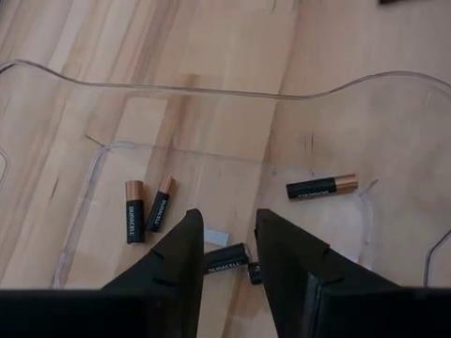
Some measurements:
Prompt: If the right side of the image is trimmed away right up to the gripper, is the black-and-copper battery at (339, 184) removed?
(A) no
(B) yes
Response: (B)

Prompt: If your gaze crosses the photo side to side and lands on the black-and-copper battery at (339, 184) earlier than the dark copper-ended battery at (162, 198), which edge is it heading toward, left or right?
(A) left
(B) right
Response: (A)

